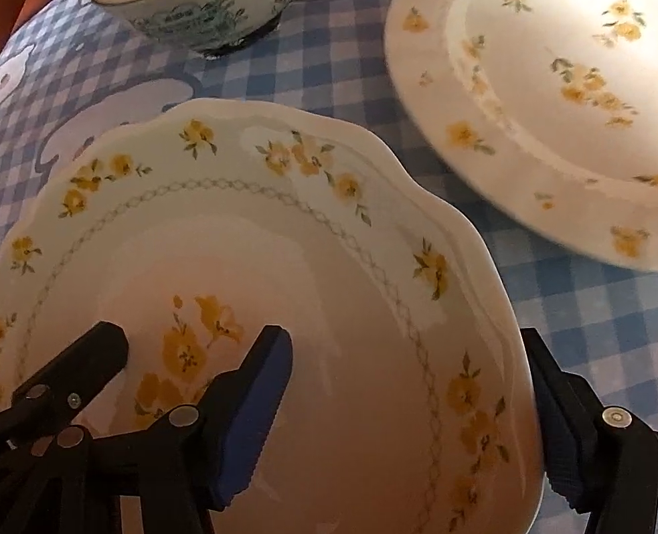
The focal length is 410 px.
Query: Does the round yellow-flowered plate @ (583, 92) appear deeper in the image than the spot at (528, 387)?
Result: Yes
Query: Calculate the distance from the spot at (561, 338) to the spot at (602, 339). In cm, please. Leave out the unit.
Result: 1.8
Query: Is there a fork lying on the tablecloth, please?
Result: No, there's no fork in view.
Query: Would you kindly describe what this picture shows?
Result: Black gripper fingers are positioned around a pale plate with yellow flowers, with another floral plate nearby on a blue and white checked tablecloth.
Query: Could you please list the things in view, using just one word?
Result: Plates
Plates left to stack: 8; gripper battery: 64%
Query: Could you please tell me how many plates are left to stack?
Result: There are 8 plates left to stack.
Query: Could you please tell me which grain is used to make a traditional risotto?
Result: Short-grain rice, such as arborio
